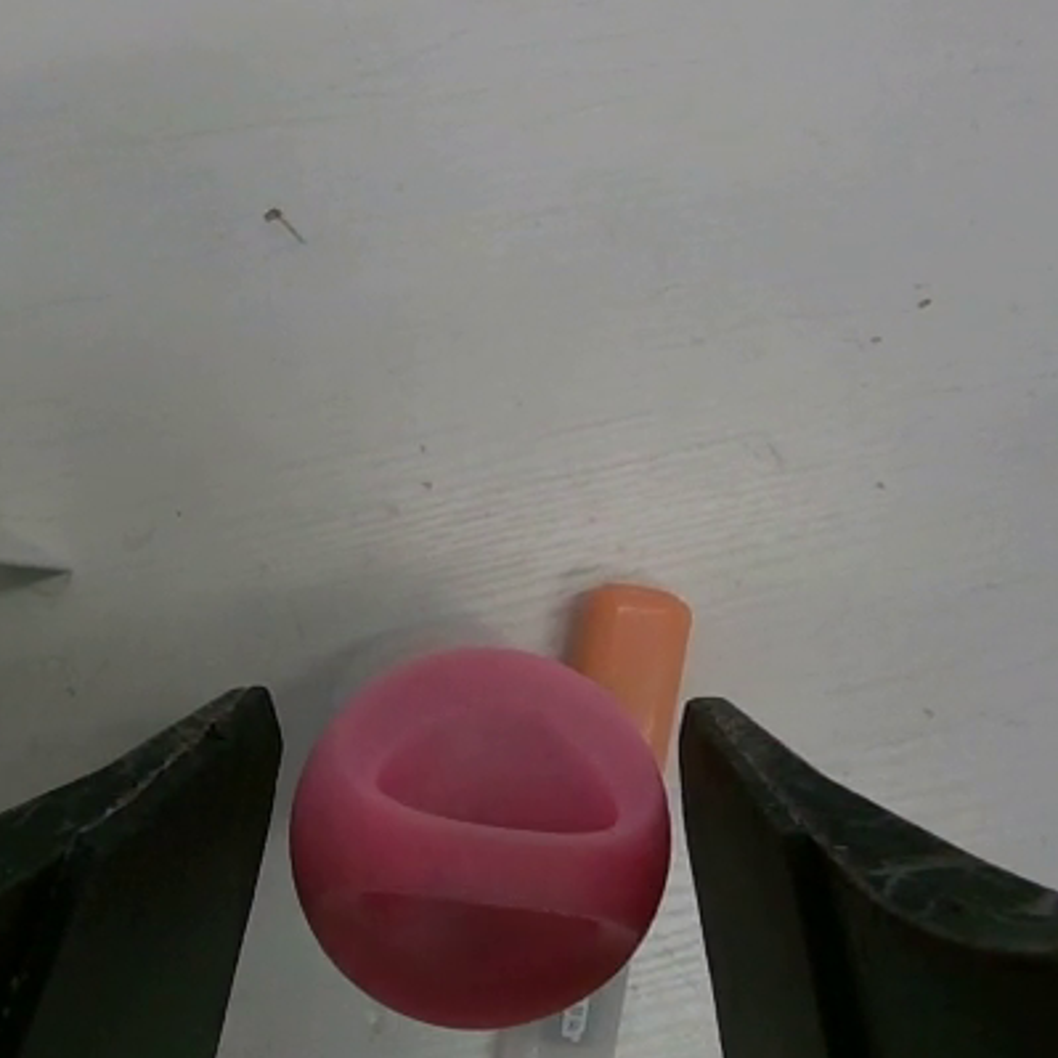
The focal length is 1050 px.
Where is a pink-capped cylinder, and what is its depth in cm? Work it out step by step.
Location: (481, 831)
Edges: (481, 650), (481, 1027)
Apparent span = 1027 - 650 = 377 px
Physical span ≈ 4.0 cm
Distance from the camera = focal length × physical span / apparent span = 1050 × 4.0 / 377 = 11.1 cm
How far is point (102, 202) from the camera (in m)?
0.23
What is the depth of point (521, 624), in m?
0.24
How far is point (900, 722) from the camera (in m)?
0.24
